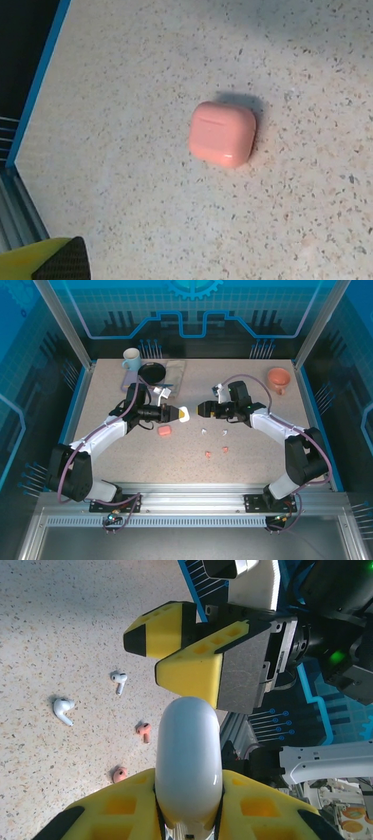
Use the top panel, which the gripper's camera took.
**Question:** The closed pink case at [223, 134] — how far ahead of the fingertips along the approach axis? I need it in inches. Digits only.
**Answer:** 7

